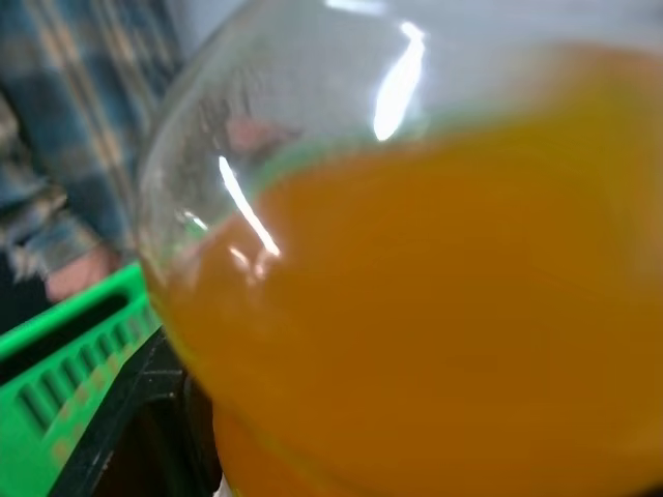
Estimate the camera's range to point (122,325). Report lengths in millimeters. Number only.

310

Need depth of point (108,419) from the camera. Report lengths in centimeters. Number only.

6.3

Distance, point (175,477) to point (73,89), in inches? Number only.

27.6

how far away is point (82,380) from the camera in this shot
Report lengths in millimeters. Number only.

283

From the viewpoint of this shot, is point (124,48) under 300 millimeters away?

no

